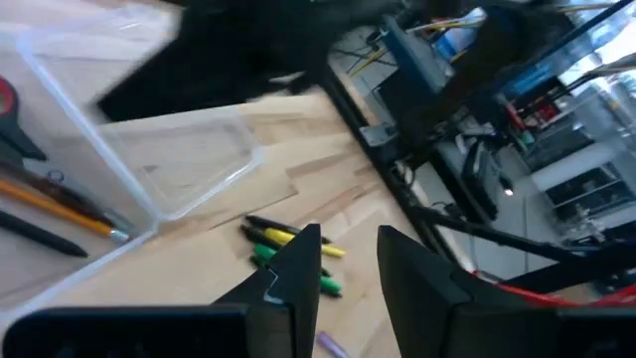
### What would it take, sideways and vertically, for the arm to point at the purple pen at pixel (328, 343)? Roughly is fine. Reply in plain English.
Relative to where the gripper currently aims, the purple pen at pixel (328, 343) lies 0 inches left and 10 inches down.

### Right or left: which way to slide the gripper toward the pencil at pixel (10, 189)? Reply in plain English.
Relative to the end effector, the pencil at pixel (10, 189) falls on the left.

